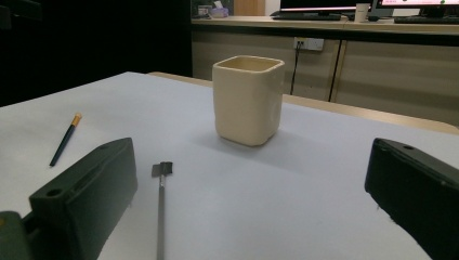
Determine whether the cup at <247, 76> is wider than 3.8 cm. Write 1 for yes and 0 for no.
1
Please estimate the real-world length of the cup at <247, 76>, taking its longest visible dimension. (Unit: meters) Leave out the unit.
0.135
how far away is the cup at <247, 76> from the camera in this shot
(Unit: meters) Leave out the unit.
0.285
